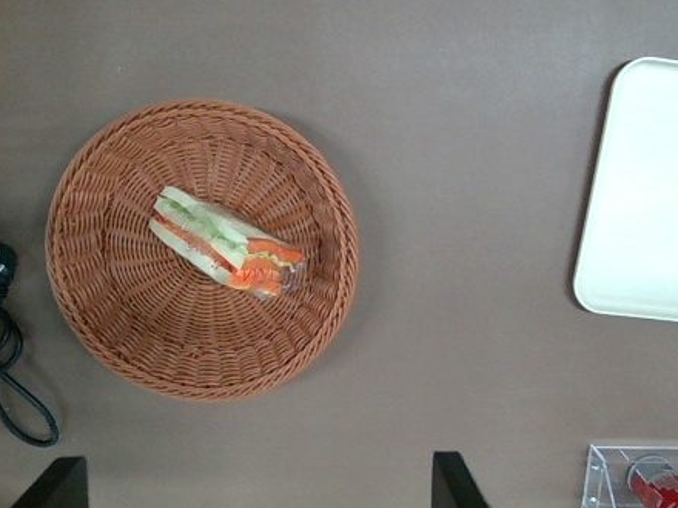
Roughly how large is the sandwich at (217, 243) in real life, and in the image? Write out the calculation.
Real size ≈ 15.5 cm
Edges: (154, 209), (295, 285)
Apparent size = √((295 − 154)² + (285 − 209)²) = 160 px
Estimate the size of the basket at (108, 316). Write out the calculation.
Real size ≈ 29.4 cm
Edges: (45, 250), (358, 250)
Apparent size = 358 − 45 = 313 px
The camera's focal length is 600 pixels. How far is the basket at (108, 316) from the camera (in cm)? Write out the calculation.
Depth = focal length × real size ÷ apparent size = 600 × 29.4 ÷ 313 = 56.4 cm
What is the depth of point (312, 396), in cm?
64.8
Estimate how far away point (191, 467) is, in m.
0.66
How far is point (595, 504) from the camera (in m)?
0.68
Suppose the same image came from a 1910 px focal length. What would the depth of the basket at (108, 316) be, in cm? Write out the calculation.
Depth = focal length × real size ÷ apparent size = 1910 × 29.4 ÷ 313 = 179.4 cm
